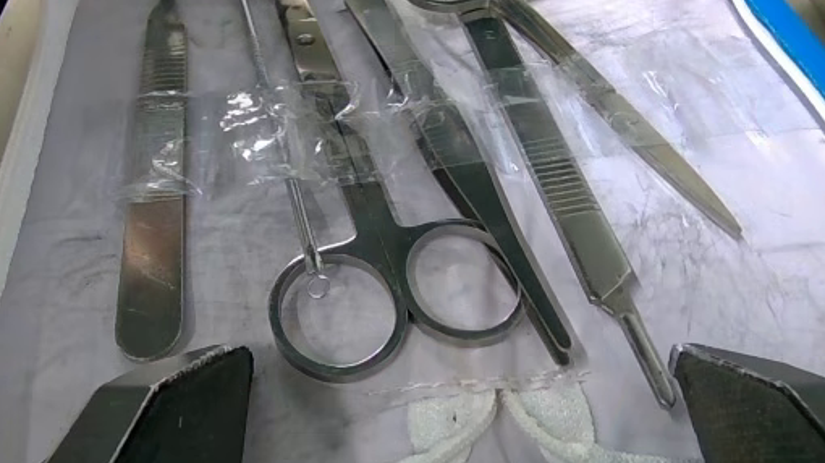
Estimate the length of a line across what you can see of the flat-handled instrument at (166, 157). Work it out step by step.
True size ≈ 1.1 cm
Opposite edges: (128, 156), (188, 159)
Apparent size = √((188 - 128)² + (159 - 156)²) = 60 px
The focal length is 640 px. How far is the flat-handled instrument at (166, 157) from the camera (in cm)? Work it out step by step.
Distance from the camera = focal length × true size / apparent size = 640 × 1.1 / 60 = 11.7 cm
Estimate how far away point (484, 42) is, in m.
0.15
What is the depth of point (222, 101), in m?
0.14
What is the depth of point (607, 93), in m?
0.14
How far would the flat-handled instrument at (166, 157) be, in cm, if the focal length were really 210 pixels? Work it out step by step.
Distance from the camera = focal length × true size / apparent size = 210 × 1.1 / 60 = 3.9 cm
